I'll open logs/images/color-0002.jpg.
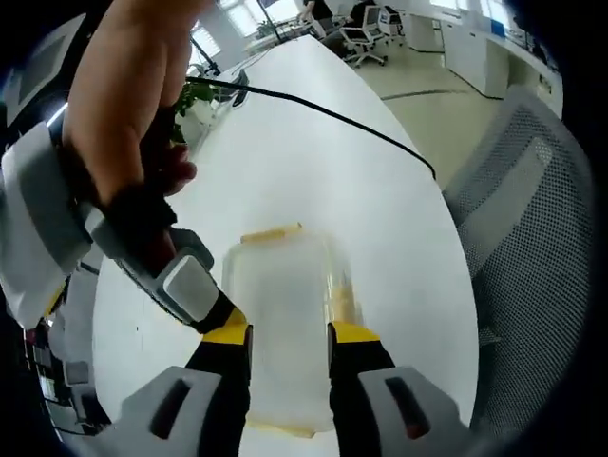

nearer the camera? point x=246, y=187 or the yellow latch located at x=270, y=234 The yellow latch located at x=270, y=234.
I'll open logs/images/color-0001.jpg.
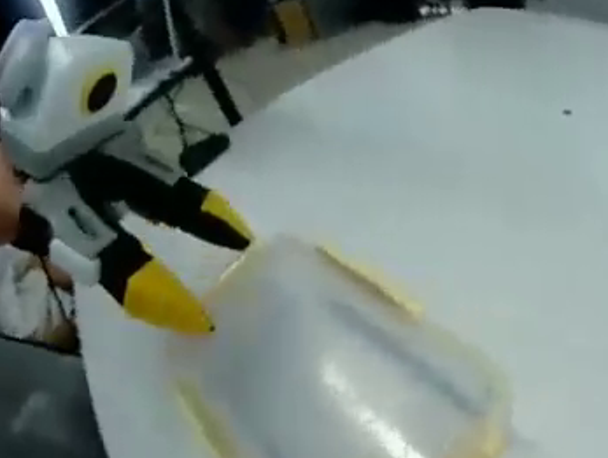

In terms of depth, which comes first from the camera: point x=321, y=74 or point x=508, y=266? Point x=508, y=266.
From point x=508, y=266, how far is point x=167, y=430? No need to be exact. 0.29m.
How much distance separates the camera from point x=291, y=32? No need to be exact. 4.42m.
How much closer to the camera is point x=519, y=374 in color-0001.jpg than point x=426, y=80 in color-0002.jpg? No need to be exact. 1.25m.
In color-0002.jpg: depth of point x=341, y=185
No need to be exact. 0.27m.
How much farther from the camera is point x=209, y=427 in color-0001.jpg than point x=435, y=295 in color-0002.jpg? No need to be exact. 0.07m.
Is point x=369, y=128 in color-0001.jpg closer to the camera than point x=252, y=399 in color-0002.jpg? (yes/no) No.
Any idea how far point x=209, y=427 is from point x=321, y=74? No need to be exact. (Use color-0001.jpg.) 0.68m.
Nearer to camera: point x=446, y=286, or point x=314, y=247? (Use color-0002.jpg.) Point x=446, y=286.
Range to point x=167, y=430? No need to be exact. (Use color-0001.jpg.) 0.25m.
